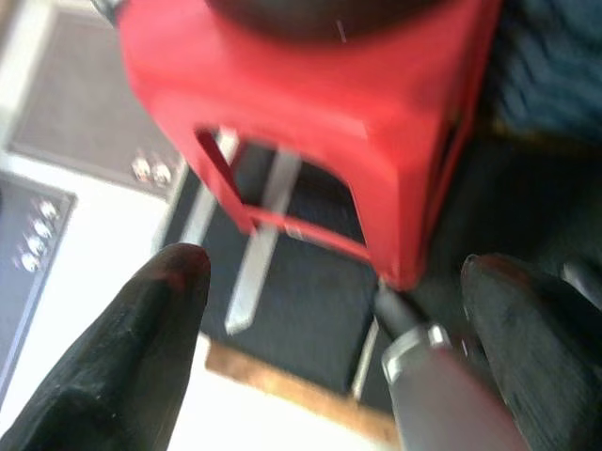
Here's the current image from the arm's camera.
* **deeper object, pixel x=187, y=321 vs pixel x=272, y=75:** Pixel x=272, y=75.
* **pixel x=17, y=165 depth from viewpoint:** 85.7 centimetres.
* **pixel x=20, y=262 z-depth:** 81.5 centimetres.
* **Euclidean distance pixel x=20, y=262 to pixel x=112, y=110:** 38.2 centimetres.
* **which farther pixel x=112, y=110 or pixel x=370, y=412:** Pixel x=112, y=110.
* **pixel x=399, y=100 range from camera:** 22.4 centimetres.
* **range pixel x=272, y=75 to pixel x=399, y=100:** 8.2 centimetres.
